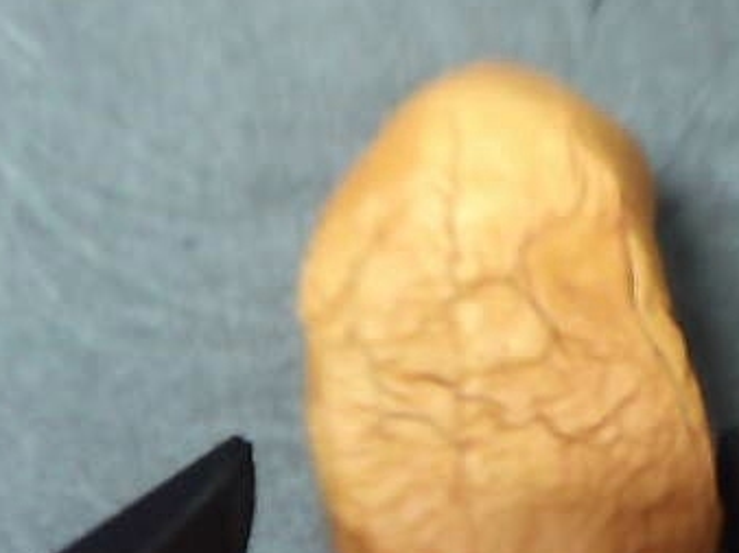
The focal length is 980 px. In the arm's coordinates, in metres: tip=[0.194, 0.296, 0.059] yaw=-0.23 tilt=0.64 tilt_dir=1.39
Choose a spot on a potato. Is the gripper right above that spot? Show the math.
Potato: pixel (510, 409)
Spot straight below the gripper: (491, 467)
Gap right in the image ~ 0.003 m
Gap up in the image ~ 0.006 m
Image right, in the arm's axes = (cos(yaw), sin(yaw)) = (cos(-0.23), sin(-0.23)) = (0.974, -0.228)
Image up, in the arm's axes = (-sin(yaw), cos(yaw)) = (0.228, 0.974)
Move = gap right * image right + gap up * image up = 0.003 * (0.974, -0.228) + 0.006 * (0.228, 0.974) = (0.004, 0.005) m
Target = tip + move = (0.194, 0.296) + (0.004, 0.005) = (0.198, 0.301) m
Distance to move = sqrt(0.004**2 + 0.005**2) = 0.006 m
Lined up (within 0.02 m)? 0.006 < 0.02, so yes
